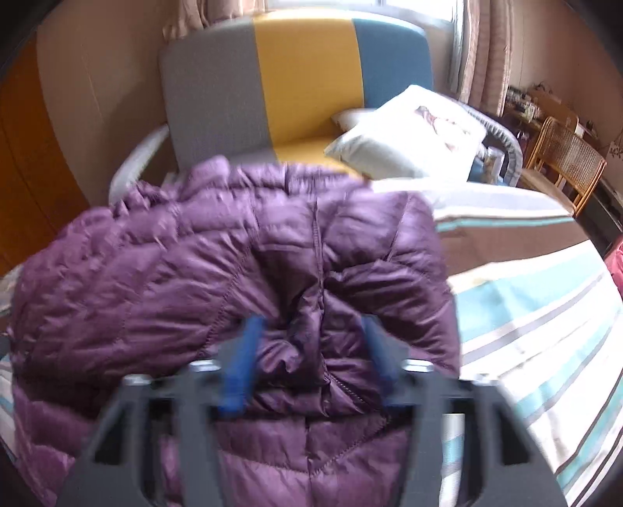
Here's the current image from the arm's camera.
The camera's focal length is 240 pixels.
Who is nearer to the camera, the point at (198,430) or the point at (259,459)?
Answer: point at (198,430)
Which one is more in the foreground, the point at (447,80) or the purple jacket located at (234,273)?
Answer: purple jacket located at (234,273)
